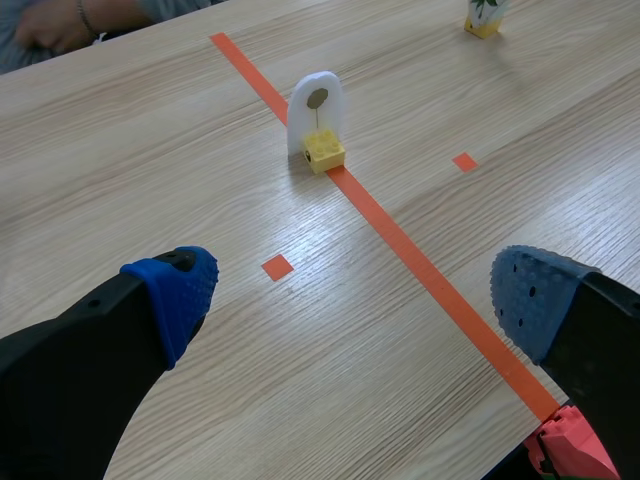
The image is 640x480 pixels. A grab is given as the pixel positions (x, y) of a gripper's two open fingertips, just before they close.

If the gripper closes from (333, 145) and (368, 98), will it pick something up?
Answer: No

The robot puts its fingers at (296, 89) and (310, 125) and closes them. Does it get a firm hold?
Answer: Yes

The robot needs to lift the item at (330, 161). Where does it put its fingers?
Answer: [[293, 172], [362, 155]]

